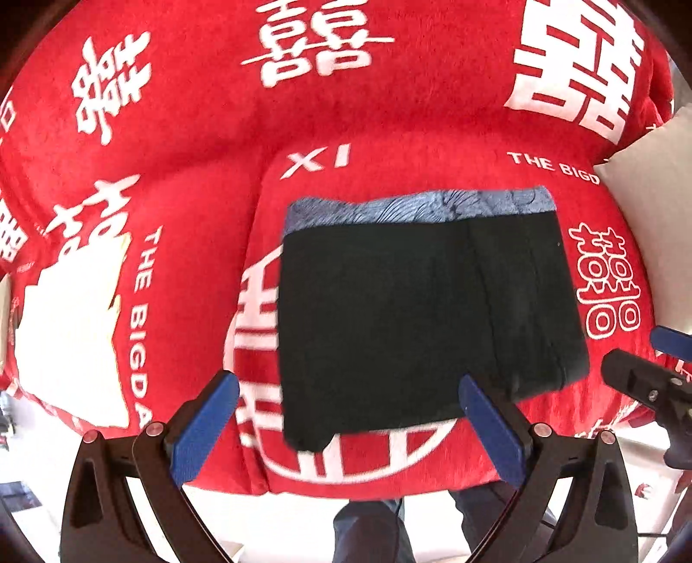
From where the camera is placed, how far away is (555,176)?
30.8 cm

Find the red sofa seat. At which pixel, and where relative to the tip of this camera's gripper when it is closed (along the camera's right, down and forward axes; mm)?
[389, 455], offset (43, 130, 110)

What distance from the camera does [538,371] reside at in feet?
0.567

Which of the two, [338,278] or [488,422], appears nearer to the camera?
[488,422]

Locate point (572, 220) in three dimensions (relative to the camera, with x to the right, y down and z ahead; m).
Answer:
(0.334, -0.113, 0.281)

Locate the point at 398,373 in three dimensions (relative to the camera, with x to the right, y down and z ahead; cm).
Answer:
(3.7, 5.6, 18.7)

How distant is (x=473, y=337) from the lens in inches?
7.49

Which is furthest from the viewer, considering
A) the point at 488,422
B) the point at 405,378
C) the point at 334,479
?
the point at 334,479

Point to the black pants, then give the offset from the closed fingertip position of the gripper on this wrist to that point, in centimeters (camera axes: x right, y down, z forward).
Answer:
(415, 321), offset (5.1, -1.6, 6.6)

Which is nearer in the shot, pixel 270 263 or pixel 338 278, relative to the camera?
pixel 338 278

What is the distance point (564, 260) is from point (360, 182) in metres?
0.259

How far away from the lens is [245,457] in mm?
264

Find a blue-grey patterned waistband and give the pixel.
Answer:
[415, 208]

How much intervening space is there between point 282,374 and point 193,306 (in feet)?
0.609

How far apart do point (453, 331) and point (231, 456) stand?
0.962ft

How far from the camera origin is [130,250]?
0.322m

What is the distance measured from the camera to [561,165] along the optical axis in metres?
0.316

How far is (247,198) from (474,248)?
1.043 ft

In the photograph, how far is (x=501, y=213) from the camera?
206mm

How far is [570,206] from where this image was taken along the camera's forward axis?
0.289 m
